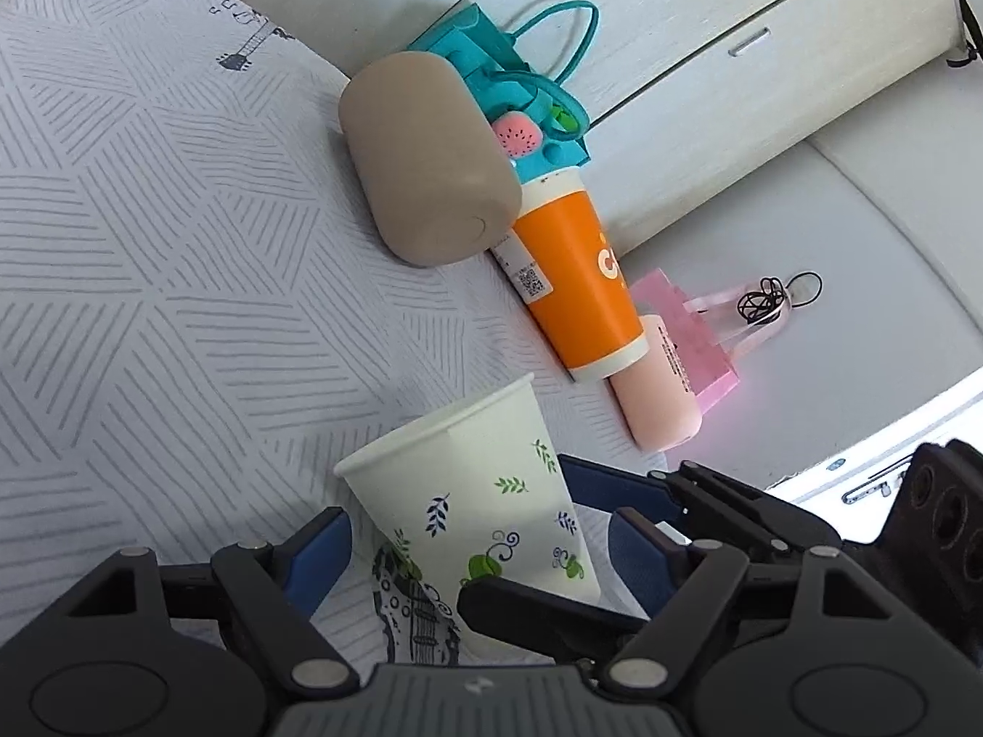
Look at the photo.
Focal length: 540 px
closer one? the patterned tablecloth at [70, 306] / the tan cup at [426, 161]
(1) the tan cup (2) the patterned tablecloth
2
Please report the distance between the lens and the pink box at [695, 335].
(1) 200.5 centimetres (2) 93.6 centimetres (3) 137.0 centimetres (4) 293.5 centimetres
2
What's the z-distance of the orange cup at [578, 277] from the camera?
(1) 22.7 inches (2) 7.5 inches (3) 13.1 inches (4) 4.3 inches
3
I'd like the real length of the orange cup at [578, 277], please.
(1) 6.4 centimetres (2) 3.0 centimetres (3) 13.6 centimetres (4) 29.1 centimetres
3
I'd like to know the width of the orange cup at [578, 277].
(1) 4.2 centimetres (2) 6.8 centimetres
2
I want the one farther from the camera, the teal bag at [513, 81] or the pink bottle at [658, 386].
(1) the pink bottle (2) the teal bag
2
